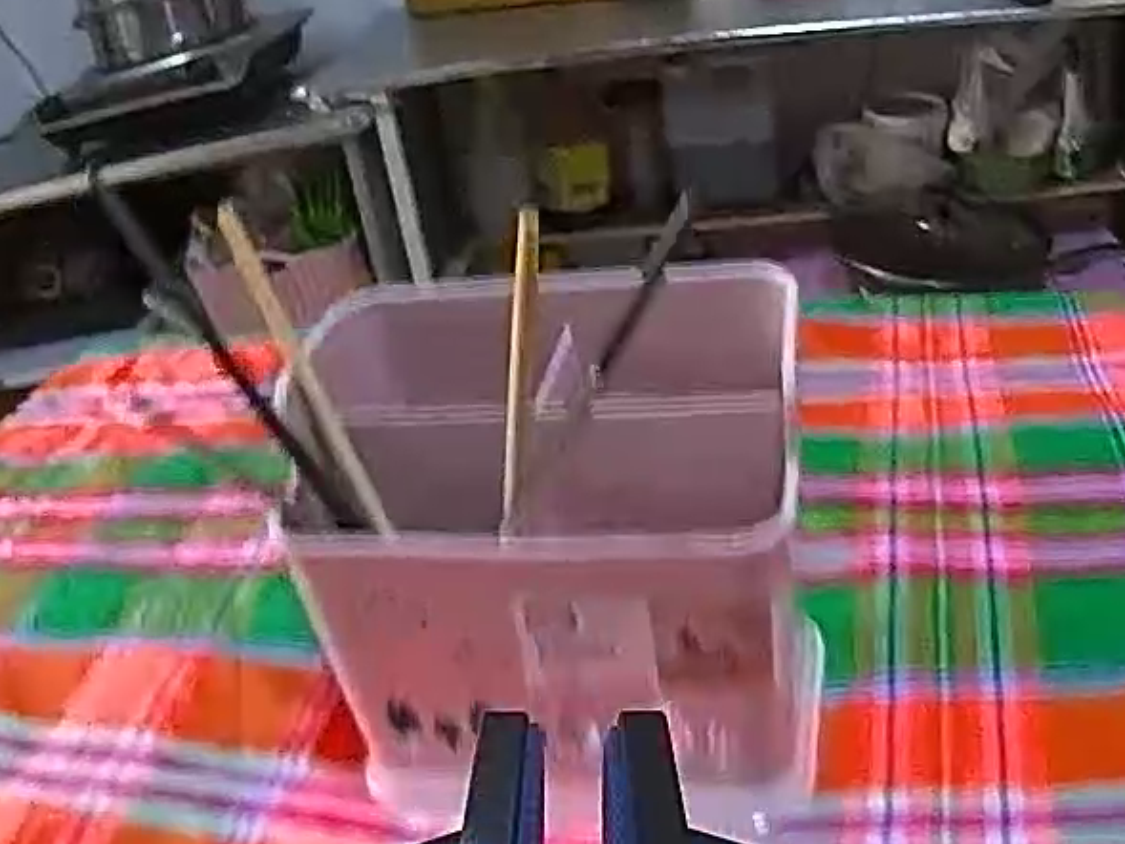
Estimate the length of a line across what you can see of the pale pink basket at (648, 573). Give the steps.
Physical size ≈ 14.1 cm
Edges: (287, 561), (796, 525)
Size in pixels = √((796 − 287)² + (561 − 525)²) = 510 px
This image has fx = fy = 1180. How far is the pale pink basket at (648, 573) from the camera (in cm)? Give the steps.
Depth = focal length × physical size ÷ size in pixels = 1180 × 14.1 ÷ 510 = 32.6 cm
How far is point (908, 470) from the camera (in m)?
0.470
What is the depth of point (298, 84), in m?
1.456
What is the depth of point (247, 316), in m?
1.470
